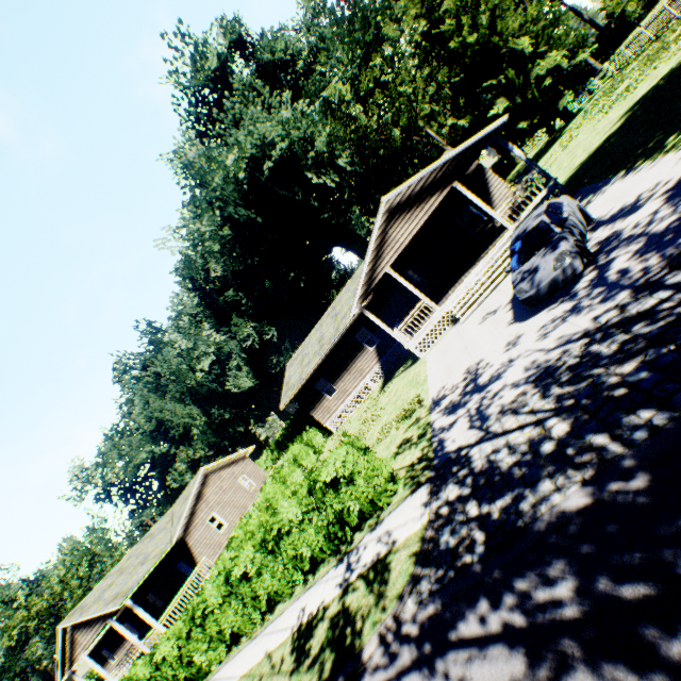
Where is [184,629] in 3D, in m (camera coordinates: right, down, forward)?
(-5.66, 10.49, 12.37)

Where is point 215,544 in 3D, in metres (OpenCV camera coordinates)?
(-9.52, 15.51, 25.92)

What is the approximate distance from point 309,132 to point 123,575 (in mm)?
37419

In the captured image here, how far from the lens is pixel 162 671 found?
13.6 metres

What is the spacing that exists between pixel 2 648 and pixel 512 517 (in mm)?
109134

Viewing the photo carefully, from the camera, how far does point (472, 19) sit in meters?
32.2

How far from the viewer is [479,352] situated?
11625 millimetres

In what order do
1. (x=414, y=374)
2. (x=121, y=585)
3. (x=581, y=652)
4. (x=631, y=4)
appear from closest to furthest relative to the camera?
(x=581, y=652) → (x=414, y=374) → (x=121, y=585) → (x=631, y=4)

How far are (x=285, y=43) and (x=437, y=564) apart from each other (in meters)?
47.8

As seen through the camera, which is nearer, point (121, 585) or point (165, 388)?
point (121, 585)

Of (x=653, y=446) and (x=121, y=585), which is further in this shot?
(x=121, y=585)

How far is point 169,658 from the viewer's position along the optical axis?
12.0 m

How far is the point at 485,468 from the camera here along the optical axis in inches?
265

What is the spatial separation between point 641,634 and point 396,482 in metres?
6.95

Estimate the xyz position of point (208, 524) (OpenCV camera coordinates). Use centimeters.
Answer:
(-1041, 1443, 2677)

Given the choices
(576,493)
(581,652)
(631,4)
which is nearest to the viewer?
(581,652)

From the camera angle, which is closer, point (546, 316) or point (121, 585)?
point (546, 316)

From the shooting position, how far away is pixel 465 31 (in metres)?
32.0

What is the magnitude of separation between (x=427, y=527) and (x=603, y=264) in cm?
756

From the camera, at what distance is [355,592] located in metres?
7.63

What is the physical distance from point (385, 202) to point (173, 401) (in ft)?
191

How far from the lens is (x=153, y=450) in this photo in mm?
70438

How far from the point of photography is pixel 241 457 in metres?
34.0
